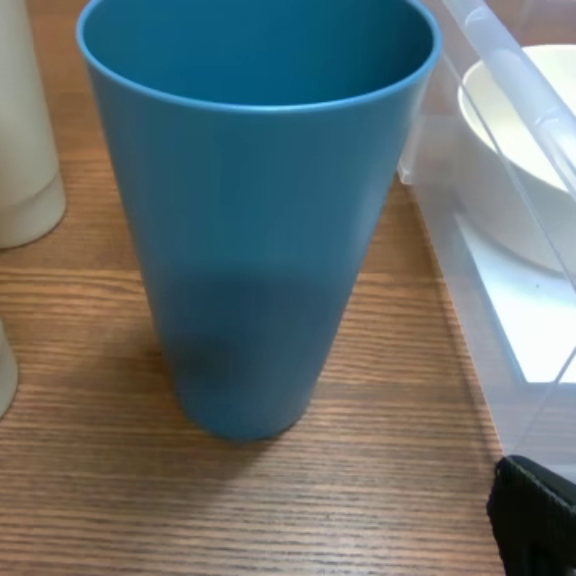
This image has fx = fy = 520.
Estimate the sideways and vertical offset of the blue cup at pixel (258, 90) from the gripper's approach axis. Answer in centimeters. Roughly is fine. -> Right 1 centimeter / up 6 centimeters
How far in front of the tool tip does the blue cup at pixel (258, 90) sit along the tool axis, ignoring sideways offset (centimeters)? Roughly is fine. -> Approximately 12 centimeters
